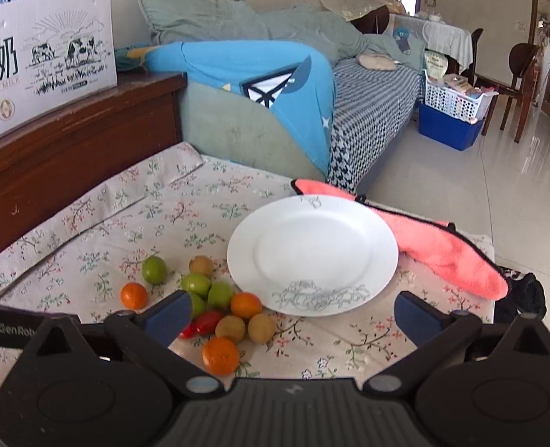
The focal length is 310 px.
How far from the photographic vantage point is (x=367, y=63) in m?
1.47

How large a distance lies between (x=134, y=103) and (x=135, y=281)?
12.28 inches

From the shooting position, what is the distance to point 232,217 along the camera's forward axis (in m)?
0.46

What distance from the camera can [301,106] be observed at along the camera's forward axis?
0.49 m

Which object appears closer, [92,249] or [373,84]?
[92,249]

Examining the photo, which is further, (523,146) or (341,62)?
(523,146)

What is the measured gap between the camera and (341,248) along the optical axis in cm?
38.3

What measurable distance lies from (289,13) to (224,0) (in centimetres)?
36.3

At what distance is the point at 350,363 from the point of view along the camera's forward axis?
0.26m

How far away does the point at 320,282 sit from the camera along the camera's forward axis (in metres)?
0.34

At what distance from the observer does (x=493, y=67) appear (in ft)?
10.45

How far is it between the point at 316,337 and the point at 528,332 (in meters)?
0.24

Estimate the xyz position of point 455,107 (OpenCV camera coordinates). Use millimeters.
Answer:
(1009, -658, 1448)

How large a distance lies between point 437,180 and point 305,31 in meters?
0.91

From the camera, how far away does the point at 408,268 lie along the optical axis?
0.37 meters

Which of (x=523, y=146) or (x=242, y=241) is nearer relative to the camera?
(x=242, y=241)

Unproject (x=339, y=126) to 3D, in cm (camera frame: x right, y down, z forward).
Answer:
(14.4, -21.9, 66.5)

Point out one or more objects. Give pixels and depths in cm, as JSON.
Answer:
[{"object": "pink towel", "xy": [443, 250], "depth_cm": 34.9}, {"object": "fruits", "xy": [220, 355], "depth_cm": 24.7}, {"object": "blue cover", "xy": [296, 110], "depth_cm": 49.3}]
